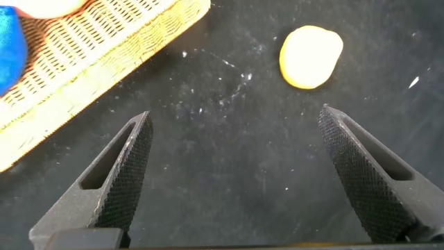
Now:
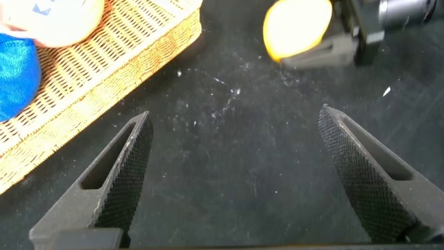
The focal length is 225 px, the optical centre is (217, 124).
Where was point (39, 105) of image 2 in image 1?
[27, 85]
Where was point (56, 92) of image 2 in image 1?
[46, 71]
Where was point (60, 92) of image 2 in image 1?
[51, 70]
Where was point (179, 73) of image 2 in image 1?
[184, 54]
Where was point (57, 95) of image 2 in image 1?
[47, 74]
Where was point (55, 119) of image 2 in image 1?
[43, 103]
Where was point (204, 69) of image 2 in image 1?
[212, 50]
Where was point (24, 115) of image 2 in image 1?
[10, 96]
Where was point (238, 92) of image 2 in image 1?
[249, 77]
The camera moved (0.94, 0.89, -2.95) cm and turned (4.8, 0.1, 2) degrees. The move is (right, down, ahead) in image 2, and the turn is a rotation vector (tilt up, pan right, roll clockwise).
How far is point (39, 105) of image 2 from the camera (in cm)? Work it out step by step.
Same point in image 1: (27, 85)
Lens distortion: small
Corrected for the turn = (27, 85) rotated by (-4.8, -0.1, -2) degrees = (27, 111)
Shift in x = 27 - 39 = -12 px
Pixels from centre = 27 - 217 = -190 px
Depth = (focal length · move right - pixels from centre · move ahead) / shift = (225 · 0.94 - (-190) · (-2.95)) / (-12) = (211.5 - 560.5) / (-12) = -349 / (-12) = 29.1 cm
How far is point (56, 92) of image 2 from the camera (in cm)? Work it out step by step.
Same point in image 1: (46, 71)
Lens distortion: small
Corrected for the turn = (46, 71) rotated by (-4.8, -0.1, -2) degrees = (47, 96)
Shift in x = 47 - 56 = -9 px, too small to triangulate
Depth by eye ≈ 30.4 cm
